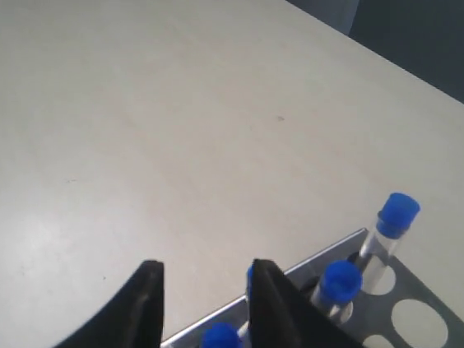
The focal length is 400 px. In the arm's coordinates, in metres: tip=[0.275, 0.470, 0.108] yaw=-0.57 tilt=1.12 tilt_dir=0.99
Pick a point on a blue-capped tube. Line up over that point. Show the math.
Blue-capped tube: at (401, 209)
Going straight down, the gripper lands at: (205, 342)
Offset right in the image ≈ 0.073 m
Offset up in the image ≈ 0.038 m
Image right, in the arm's axes = (cos(yaw), sin(yaw)) = (cos(-0.57), sin(-0.57)) = (0.842, -0.540)
Image up, in the arm's axes = (-sin(yaw), cos(yaw)) = (0.540, 0.842)
Move = offset right × image right + offset up × image up = 0.073 × (0.842, -0.540) + 0.038 × (0.540, 0.842) = (0.082, -0.007) m
Goal = tip + move = (0.275, 0.470) + (0.082, -0.007) = (0.357, 0.463) m
Distance to move = √(0.082² + (-0.007)²) = 0.082 m
Lined up to begin with (within 0.02 m)? 0.082 ≥ 0.02, so no
